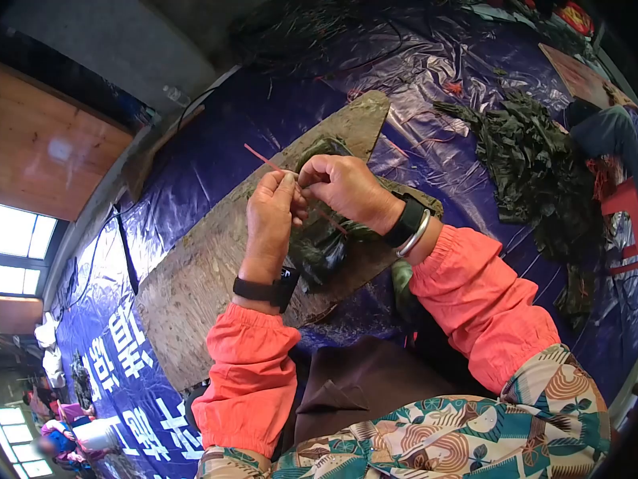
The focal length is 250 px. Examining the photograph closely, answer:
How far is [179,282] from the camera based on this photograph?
0.474m

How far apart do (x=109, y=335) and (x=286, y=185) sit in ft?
5.515

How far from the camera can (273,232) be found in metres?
0.288

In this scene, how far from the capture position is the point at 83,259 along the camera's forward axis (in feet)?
4.210

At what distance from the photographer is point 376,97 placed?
1.442 feet

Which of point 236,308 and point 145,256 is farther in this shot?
point 145,256

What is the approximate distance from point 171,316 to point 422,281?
0.513 meters

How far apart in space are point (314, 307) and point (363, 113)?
0.377 m

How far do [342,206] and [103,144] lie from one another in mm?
1606

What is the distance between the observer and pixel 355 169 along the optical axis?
271 mm

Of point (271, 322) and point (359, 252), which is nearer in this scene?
point (271, 322)

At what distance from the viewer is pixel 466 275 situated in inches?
9.19

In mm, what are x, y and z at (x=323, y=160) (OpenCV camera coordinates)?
(6, -96, 288)

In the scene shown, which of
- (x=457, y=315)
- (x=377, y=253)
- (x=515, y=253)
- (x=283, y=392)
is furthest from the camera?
(x=515, y=253)

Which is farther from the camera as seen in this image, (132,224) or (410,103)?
(132,224)

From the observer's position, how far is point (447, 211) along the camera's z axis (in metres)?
0.728

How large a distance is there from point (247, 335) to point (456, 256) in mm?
254

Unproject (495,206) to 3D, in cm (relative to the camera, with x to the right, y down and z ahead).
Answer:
(61.2, -11.3, 68.2)

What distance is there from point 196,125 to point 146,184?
454mm

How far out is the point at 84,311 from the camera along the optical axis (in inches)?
47.77

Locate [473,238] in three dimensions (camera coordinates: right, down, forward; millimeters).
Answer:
(183, -1, 249)

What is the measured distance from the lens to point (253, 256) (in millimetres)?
287

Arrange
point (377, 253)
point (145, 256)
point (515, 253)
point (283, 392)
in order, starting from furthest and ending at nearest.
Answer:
1. point (145, 256)
2. point (515, 253)
3. point (377, 253)
4. point (283, 392)
